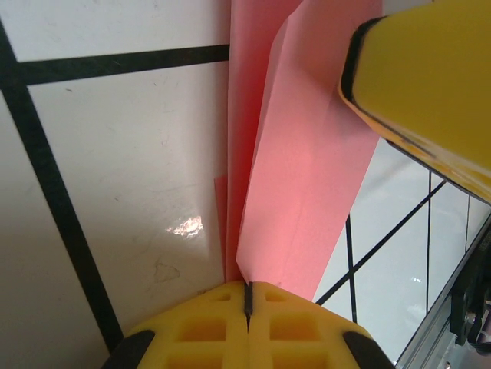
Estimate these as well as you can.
How far to go forward till I'm level with the pink paper @ (316, 147)? Answer in m.
0.026
Shift needed to aim at the pink paper @ (316, 147), excluding any forward motion? Answer in m. Use signs: + is right and up.
(+0.022, +0.039)
